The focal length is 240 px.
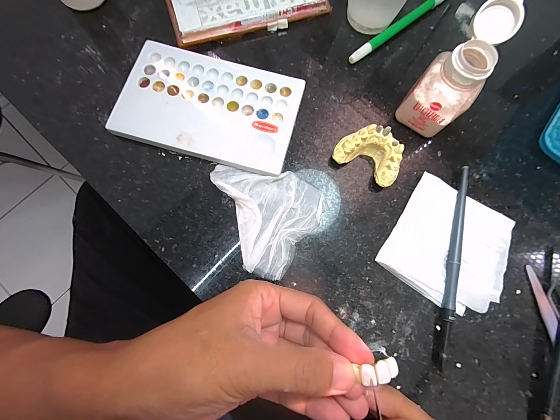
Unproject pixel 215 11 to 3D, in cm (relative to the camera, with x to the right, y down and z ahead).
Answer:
(-6.0, -18.6, 23.0)

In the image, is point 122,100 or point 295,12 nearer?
point 122,100

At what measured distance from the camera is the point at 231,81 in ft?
0.72

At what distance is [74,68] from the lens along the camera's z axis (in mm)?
229

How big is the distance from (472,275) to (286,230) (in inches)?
5.99

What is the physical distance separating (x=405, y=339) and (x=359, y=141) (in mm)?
162

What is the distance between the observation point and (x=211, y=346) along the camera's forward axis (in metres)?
0.12

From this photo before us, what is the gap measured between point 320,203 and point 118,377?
168 millimetres

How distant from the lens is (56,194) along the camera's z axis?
3.378 feet

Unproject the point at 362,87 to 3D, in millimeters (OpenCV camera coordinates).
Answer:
(79, -118, 235)

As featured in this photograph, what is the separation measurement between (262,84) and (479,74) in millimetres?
161

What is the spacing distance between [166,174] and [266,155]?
0.09 meters

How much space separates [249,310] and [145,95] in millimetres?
199

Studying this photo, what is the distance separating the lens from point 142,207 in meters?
0.21

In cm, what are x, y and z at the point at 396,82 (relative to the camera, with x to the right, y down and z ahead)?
(11.2, -12.3, 23.7)

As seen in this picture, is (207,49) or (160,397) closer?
(160,397)

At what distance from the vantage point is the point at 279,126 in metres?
0.21

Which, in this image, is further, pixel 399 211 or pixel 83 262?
pixel 83 262

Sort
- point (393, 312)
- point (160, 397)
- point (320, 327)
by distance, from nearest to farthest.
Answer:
1. point (160, 397)
2. point (320, 327)
3. point (393, 312)

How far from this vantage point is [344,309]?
195 mm

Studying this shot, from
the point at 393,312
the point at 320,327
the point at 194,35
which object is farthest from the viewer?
the point at 194,35

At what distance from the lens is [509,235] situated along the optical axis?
0.677ft

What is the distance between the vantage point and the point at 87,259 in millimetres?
422
